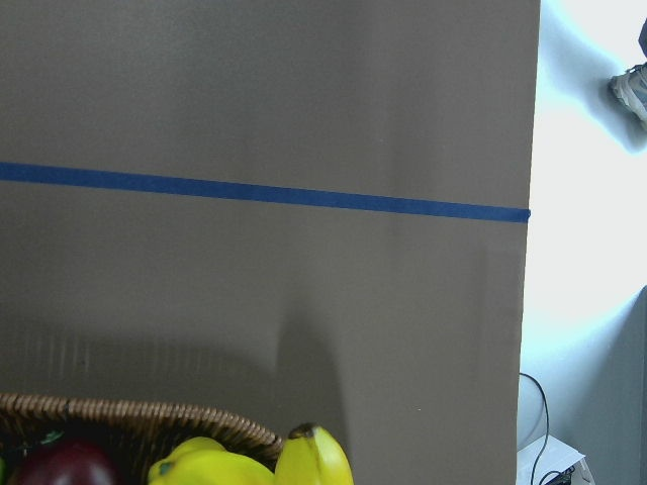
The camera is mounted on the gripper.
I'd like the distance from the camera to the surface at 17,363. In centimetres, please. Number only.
26.5
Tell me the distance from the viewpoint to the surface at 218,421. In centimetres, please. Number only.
24.7
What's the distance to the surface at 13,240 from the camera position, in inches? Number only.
10.4
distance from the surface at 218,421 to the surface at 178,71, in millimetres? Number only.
207
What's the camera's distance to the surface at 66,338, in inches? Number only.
10.7
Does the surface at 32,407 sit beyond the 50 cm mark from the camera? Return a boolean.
False
